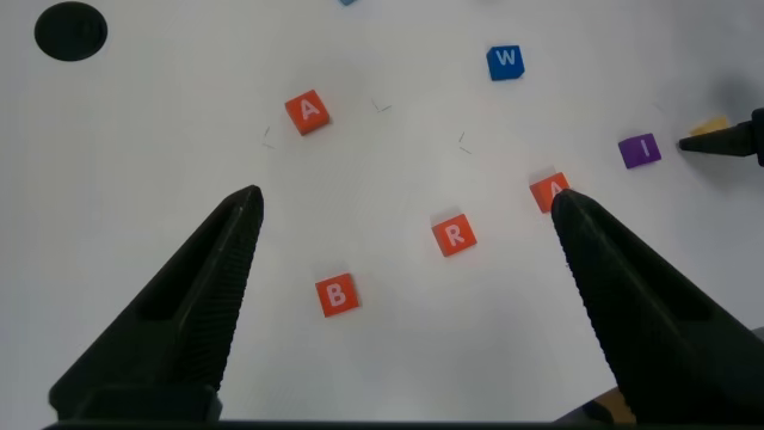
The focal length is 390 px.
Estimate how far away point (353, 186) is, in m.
0.353
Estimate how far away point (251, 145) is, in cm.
34.7
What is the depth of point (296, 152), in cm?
35.1
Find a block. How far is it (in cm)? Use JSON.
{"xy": [308, 114], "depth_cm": 34.3}
